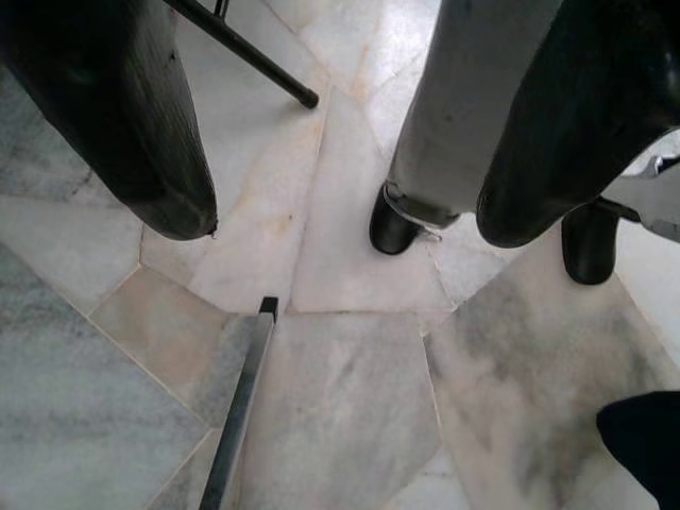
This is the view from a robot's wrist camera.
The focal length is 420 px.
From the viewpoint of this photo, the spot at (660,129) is 2.4 inches away.
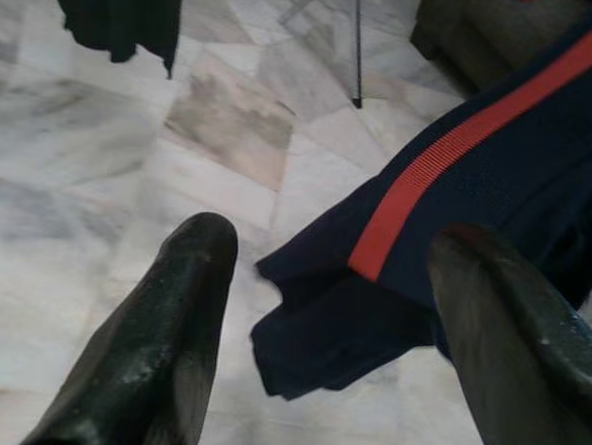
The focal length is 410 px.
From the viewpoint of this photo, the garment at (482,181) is 5.3 inches away.
